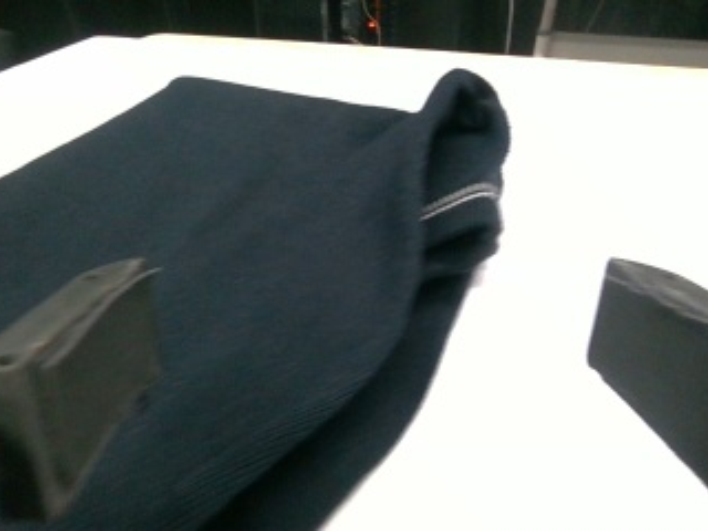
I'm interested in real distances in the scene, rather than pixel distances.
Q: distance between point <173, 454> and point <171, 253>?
About 4 in

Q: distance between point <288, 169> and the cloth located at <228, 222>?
About 2 in

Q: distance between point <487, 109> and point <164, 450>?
About 8 in

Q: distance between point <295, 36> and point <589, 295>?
About 63 in

